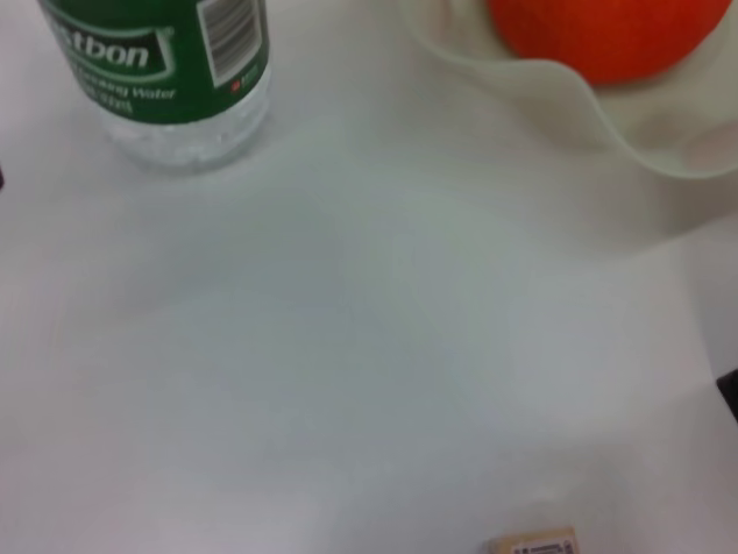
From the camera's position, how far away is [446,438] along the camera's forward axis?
205 millimetres

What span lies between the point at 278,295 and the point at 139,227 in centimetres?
4.9

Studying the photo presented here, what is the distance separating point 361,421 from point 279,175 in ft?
0.28

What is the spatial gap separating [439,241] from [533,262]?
0.03 metres

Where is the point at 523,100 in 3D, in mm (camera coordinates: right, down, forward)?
(55, -63, 251)

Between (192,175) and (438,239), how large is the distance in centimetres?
8.3

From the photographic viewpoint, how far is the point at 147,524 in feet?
0.63

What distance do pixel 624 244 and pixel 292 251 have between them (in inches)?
4.29

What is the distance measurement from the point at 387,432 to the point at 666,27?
5.98 inches

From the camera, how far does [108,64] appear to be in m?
0.18

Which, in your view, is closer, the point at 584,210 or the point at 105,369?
the point at 105,369

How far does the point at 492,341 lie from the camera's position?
21.7cm

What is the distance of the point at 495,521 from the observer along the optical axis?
0.20 meters

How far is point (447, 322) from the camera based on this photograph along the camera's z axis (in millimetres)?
219

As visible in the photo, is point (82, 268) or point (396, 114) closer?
point (82, 268)

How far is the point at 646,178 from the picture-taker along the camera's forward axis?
0.24 meters

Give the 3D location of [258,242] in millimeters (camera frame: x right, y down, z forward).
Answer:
(-35, -11, 225)

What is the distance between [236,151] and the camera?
23.4cm

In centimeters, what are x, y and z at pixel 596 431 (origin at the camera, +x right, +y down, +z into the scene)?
(6.7, 4.6, 20.9)

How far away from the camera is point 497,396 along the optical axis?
0.21 m
